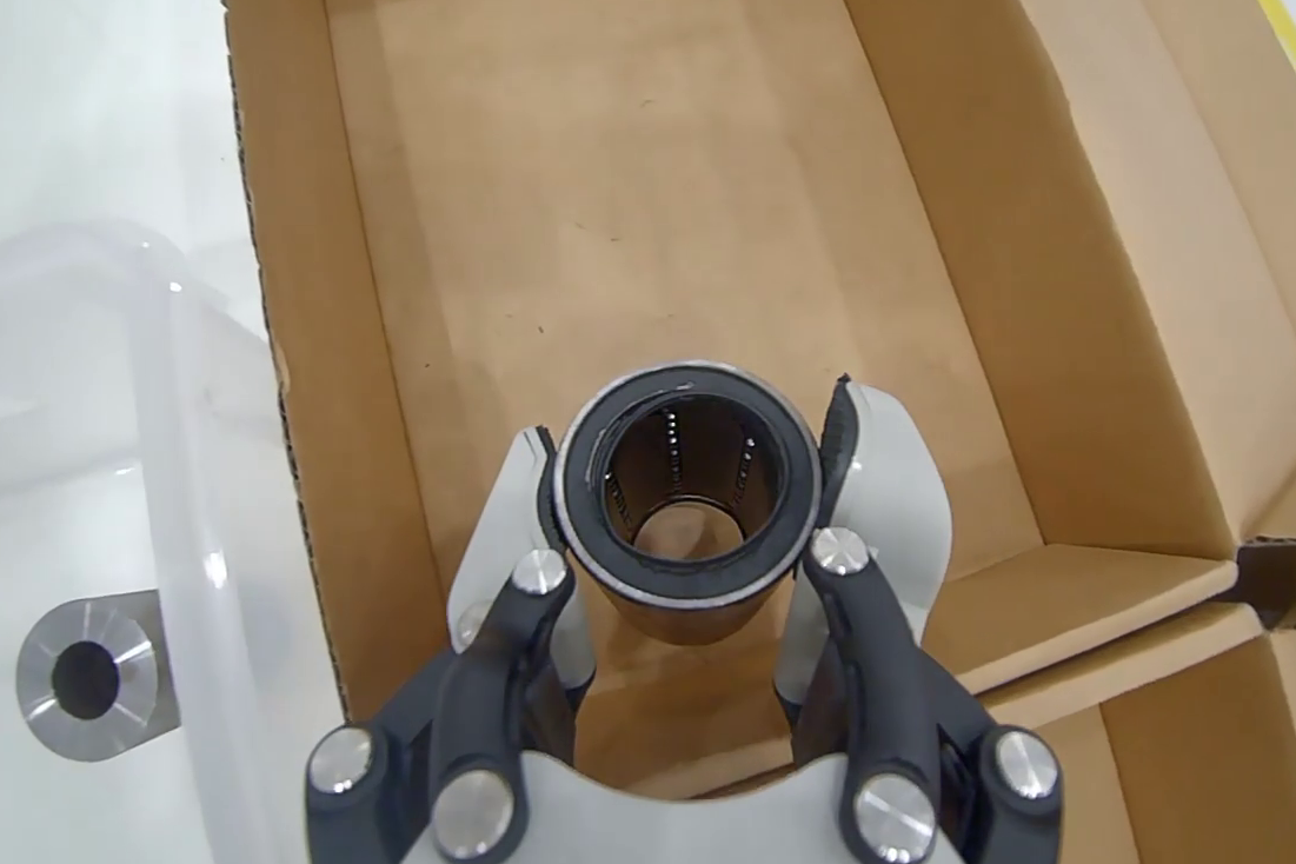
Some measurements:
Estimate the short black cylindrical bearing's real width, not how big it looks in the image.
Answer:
around 1.9 inches
